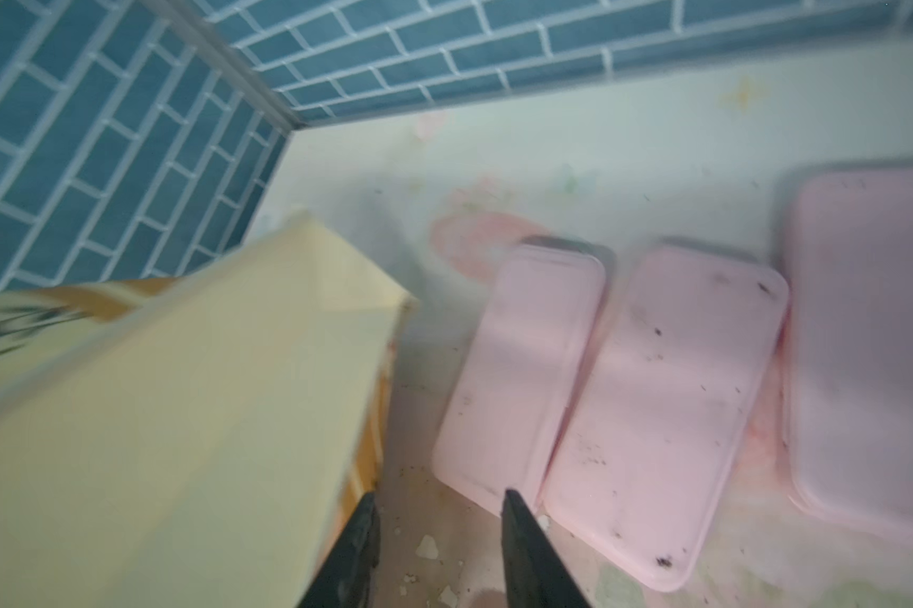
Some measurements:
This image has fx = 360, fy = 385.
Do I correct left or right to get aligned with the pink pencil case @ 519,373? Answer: Right.
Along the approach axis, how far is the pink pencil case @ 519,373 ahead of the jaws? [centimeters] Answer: About 16.8 cm.
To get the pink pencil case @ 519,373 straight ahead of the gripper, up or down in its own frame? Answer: Down.
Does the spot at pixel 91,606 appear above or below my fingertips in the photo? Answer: Below.
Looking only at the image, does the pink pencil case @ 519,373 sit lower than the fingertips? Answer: No.
